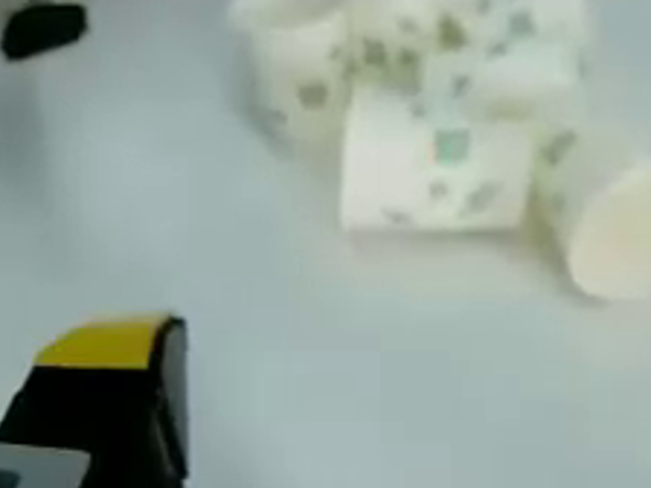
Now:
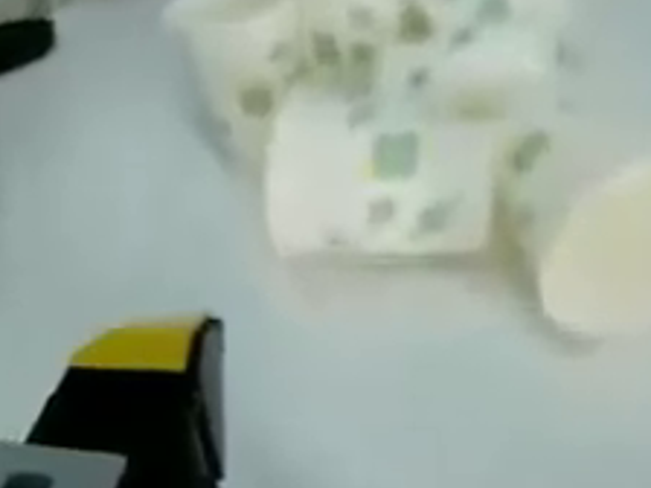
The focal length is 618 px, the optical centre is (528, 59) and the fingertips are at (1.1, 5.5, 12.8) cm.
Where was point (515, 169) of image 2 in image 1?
[548, 161]
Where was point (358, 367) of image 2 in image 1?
[412, 322]
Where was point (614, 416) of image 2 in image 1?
[627, 365]
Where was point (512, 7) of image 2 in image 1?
[538, 23]
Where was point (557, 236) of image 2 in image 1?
[584, 218]
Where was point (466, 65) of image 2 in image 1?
[503, 74]
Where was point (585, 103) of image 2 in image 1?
[601, 105]
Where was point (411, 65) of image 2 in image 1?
[453, 71]
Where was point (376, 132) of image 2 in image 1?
[433, 127]
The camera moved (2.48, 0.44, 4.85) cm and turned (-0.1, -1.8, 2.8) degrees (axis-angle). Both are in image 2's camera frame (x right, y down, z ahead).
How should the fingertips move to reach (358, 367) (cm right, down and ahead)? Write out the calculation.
Match in image 1: (412, 322)
Lens distortion: too large to triangulate
Estimated depth ≈ 19.6 cm
Right of the camera ≈ -6.1 cm
Down from the camera ≈ 11.1 cm
Offset = (right, down, depth) - fingertips = (-6.1, 11.1, 19.6) - (1.1, 5.5, 12.8) = (-7.2, 5.6, 6.8) cm
Would the fingertips close on that exact spot? no
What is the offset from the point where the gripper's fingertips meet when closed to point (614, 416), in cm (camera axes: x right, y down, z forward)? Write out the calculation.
Match in image 1: (627, 365)
Lens distortion: too large to triangulate
Estimated depth ≈ 17.8 cm
Right of the camera ≈ 2.8 cm
Down from the camera ≈ 11.8 cm
Offset = (right, down, depth) - fingertips = (2.8, 11.8, 17.8) - (1.1, 5.5, 12.8) = (1.7, 6.3, 5.0) cm
Would the fingertips close on that exact spot? no
